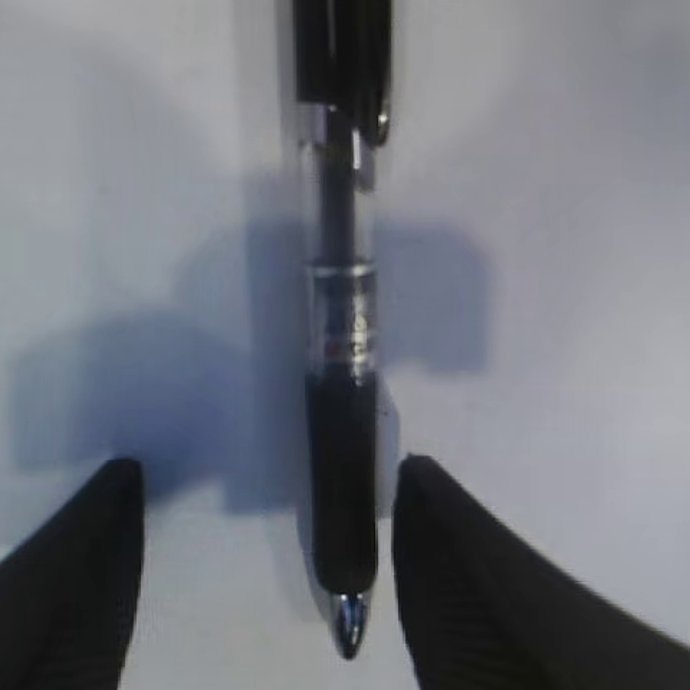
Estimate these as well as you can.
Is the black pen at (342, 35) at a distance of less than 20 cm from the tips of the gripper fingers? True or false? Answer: True
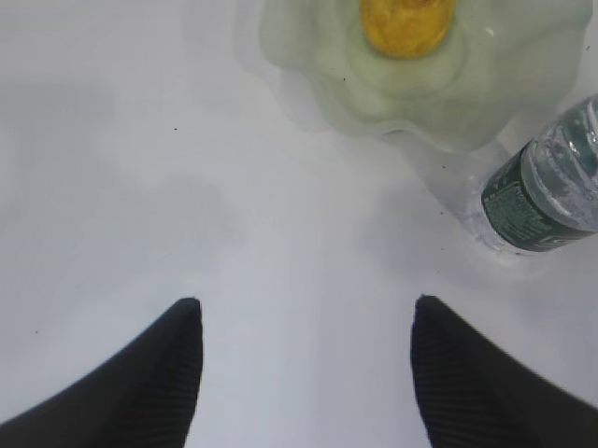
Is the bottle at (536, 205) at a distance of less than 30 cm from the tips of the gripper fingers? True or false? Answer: True
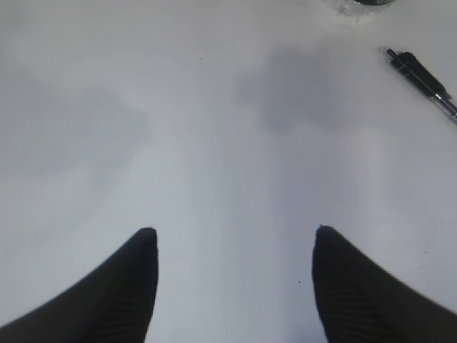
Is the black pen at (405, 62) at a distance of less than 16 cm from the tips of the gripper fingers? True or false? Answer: False
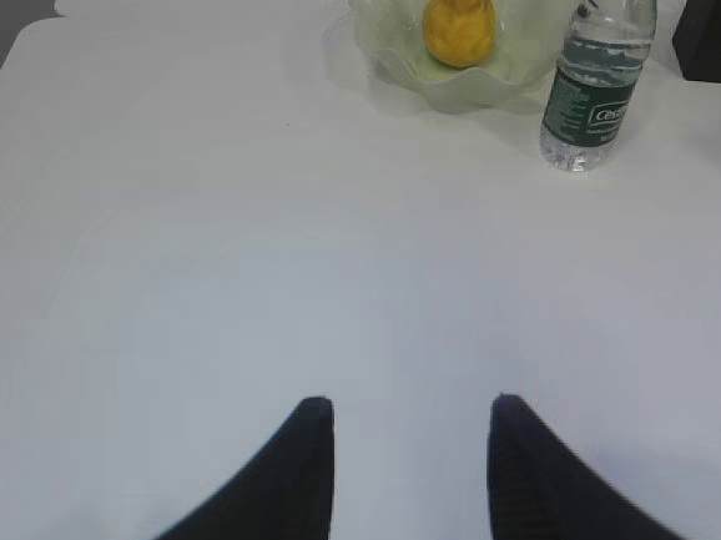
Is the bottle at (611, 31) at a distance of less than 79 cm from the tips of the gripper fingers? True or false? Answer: True
